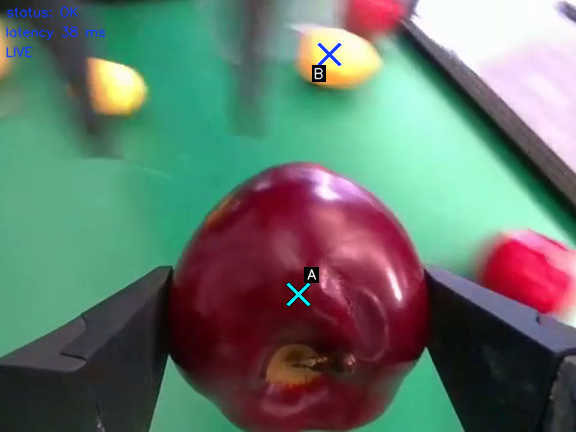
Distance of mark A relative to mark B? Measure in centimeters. 36.9
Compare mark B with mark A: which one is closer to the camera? mark A
